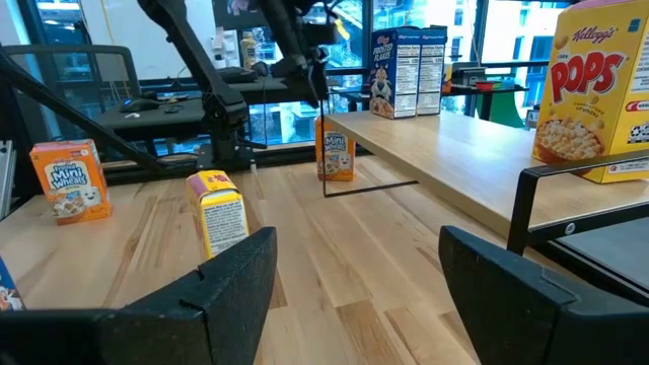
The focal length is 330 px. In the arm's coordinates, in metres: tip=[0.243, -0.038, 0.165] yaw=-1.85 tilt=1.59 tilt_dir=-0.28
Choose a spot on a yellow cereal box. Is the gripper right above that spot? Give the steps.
Yellow cereal box: pixel (593, 116)
Going straight down, the gripper lands: below the image
Offset right in the image: about 0.180 m
Offset up in the image: about 0.142 m
Image right, in the arm's axes = (cos(yaw), sin(yaw)) = (cos(-1.85), sin(-1.85)) = (-0.276, -0.961)
Image up, in the arm's axes = (-sin(yaw), cos(yaw)) = (0.961, -0.276)
Move = offset right * image right + offset up * image up = 0.180 * (-0.276, -0.961) + 0.142 * (0.961, -0.276) = (0.087, -0.212) m
Goal = tip + move = (0.243, -0.038) + (0.087, -0.212) = (0.330, -0.250) m
Distance to move = sqrt(0.087^2 + (-0.212)^2) = 0.229 m
Lined up (within 0.02 m)? 0.229 >= 0.02, so no
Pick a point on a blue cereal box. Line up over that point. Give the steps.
Blue cereal box: pixel (395, 41)
Going straight down, the gripper lands: below the image
Offset right in the image: about 0.078 m
Offset up in the image: about 0.384 m
Image right, in the arm's axes = (cos(yaw), sin(yaw)) = (cos(-1.85), sin(-1.85)) = (-0.276, -0.961)
Image up, in the arm's axes = (-sin(yaw), cos(yaw)) = (0.961, -0.276)
Move = offset right * image right + offset up * image up = 0.078 * (-0.276, -0.961) + 0.384 * (0.961, -0.276) = (0.347, -0.181) m
Goal = tip + move = (0.243, -0.038) + (0.347, -0.181) = (0.590, -0.219) m
Distance to move = sqrt(0.347^2 + (-0.181)^2) = 0.391 m
Already lined up (within 0.02 m)? 0.391 >= 0.02, so no
